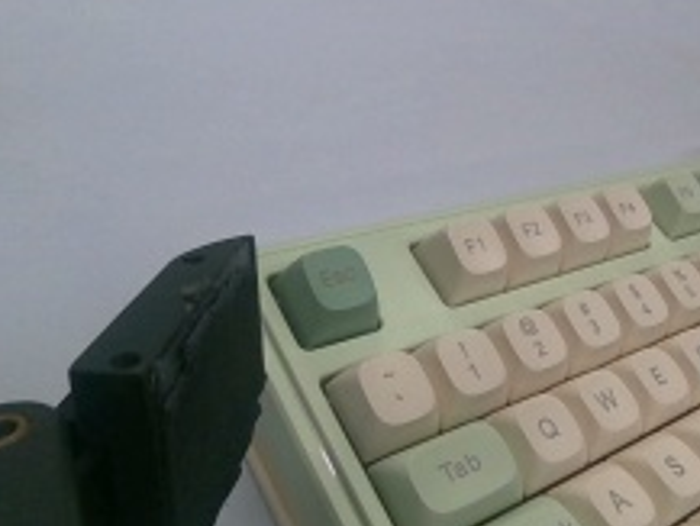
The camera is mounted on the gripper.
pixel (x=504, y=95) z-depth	297 millimetres
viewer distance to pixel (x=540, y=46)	338 millimetres
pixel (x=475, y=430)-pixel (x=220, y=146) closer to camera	Pixel (x=475, y=430)
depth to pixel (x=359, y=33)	301 millimetres
